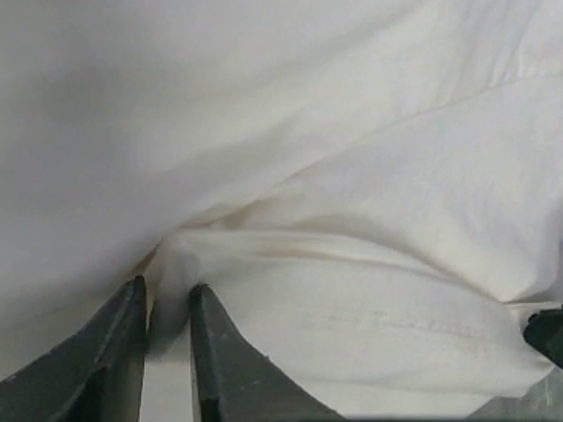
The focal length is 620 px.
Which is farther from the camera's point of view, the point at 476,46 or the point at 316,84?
the point at 476,46

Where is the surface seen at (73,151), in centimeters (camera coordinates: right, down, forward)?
(-5.1, -1.5, 14.7)

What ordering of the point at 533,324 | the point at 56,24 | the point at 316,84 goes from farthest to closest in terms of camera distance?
1. the point at 533,324
2. the point at 316,84
3. the point at 56,24

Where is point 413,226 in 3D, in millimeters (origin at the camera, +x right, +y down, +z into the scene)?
(44, 5, 217)

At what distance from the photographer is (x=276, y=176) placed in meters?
0.185

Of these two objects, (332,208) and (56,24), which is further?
(332,208)

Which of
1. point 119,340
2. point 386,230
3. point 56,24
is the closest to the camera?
point 119,340

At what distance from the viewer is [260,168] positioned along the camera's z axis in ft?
0.595

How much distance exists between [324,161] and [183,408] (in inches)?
3.47

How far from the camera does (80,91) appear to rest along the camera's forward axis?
0.475 feet

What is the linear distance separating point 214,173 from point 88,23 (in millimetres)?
54

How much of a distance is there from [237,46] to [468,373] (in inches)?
5.83

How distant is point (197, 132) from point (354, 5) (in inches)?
2.50

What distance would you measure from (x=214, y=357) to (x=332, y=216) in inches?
4.16

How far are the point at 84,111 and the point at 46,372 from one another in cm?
7.9

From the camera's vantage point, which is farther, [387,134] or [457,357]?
[457,357]

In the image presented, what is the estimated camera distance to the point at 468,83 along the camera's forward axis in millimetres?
223

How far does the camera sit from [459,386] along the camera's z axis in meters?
0.240

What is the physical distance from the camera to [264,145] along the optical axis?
0.181 metres

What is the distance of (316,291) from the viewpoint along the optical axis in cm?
19.3

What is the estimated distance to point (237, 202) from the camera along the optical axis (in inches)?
7.05

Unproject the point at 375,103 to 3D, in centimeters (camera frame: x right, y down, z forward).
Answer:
(2.9, -3.3, 20.1)

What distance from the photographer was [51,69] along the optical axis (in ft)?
0.457
